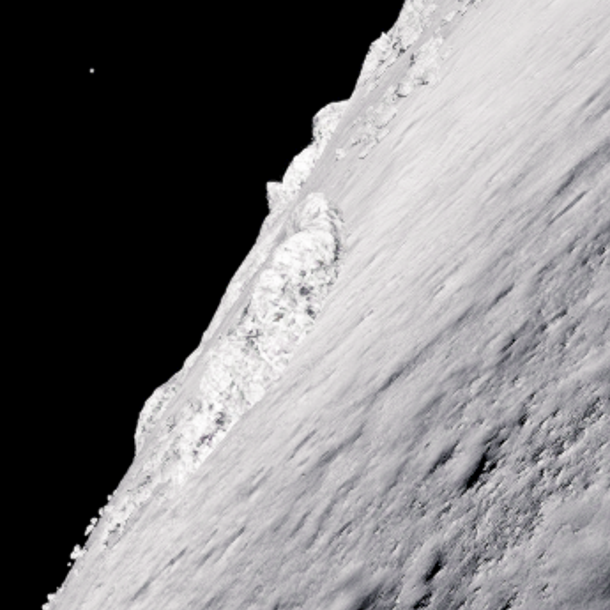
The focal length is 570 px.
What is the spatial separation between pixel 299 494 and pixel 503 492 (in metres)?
6.85

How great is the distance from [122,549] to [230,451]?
23.6 ft

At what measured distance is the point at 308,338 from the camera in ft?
69.1

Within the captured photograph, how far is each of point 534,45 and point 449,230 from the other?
11258 millimetres

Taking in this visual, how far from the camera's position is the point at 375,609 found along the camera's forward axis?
245 inches

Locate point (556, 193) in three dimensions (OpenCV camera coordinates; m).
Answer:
(5.53, -2.38, 12.41)

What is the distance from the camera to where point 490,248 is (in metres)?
13.2

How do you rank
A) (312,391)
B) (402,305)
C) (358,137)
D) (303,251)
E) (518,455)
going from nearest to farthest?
(518,455) → (402,305) → (312,391) → (303,251) → (358,137)

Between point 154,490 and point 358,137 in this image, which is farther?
point 358,137

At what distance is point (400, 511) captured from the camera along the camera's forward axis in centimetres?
754

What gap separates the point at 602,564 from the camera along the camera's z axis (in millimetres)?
3928

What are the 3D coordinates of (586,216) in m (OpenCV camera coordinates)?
(5.06, -1.55, 10.04)

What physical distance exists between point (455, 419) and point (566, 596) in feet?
14.1

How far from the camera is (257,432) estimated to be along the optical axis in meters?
18.6

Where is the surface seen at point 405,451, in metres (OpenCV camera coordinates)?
(1.67, 2.42, 8.90)

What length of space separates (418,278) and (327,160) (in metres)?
25.1

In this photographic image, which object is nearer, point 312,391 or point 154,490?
point 312,391

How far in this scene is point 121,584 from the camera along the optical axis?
64.7 ft

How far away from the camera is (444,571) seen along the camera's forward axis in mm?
5642

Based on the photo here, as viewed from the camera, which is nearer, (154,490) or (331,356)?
(331,356)

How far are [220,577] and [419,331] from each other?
7.38m

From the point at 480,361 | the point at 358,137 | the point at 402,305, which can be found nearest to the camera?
the point at 480,361

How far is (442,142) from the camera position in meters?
24.2
